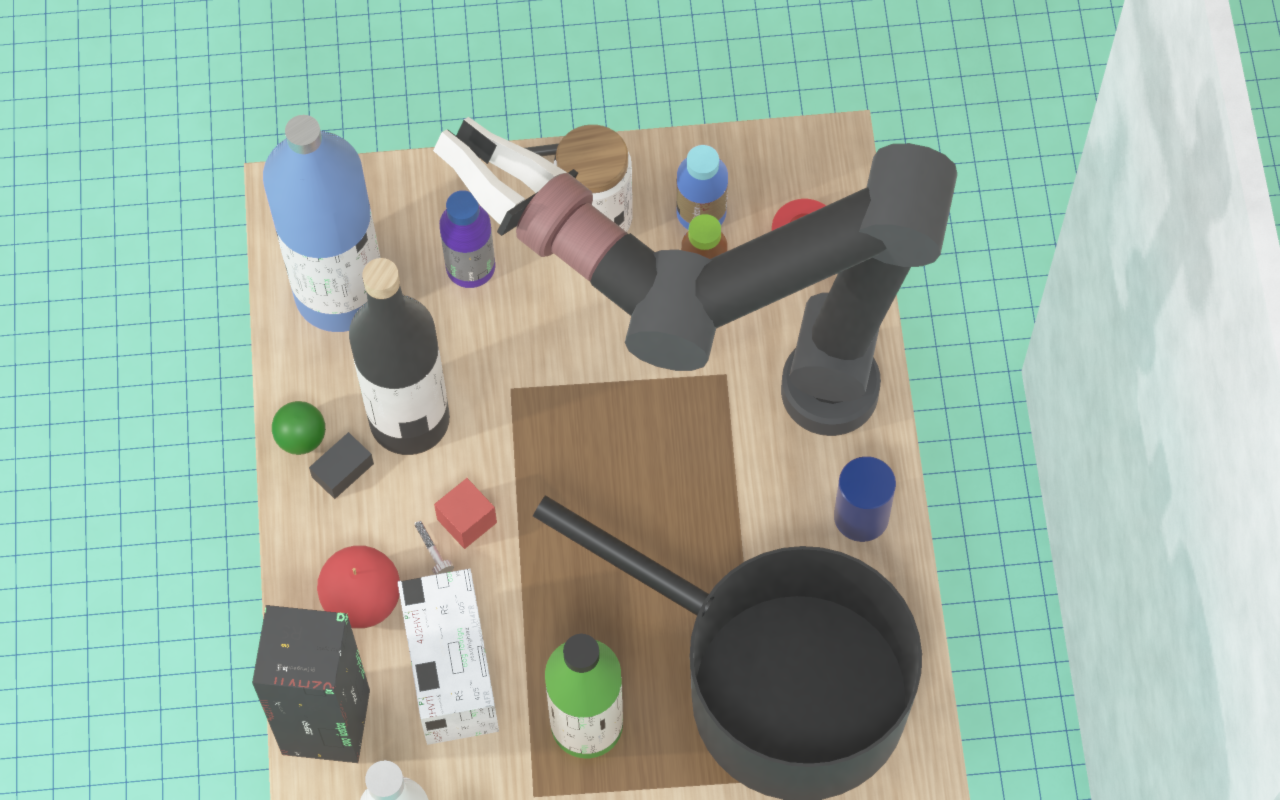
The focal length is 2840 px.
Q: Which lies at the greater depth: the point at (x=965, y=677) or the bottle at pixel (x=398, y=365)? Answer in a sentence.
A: The point at (x=965, y=677) is deeper.
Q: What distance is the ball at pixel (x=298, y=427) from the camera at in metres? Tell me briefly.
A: Depth: 2.61 m.
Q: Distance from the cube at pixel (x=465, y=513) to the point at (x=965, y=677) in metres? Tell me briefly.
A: ~0.91 m
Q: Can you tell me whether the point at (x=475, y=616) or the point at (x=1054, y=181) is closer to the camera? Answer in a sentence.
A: It looks like the point at (x=475, y=616) is nearer.
